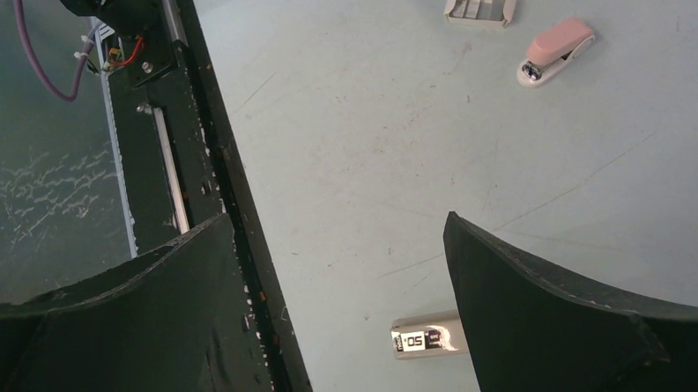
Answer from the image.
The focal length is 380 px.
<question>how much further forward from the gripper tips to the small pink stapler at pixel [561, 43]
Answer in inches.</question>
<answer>7.9 in.</answer>
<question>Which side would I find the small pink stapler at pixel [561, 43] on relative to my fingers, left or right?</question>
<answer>Right.</answer>
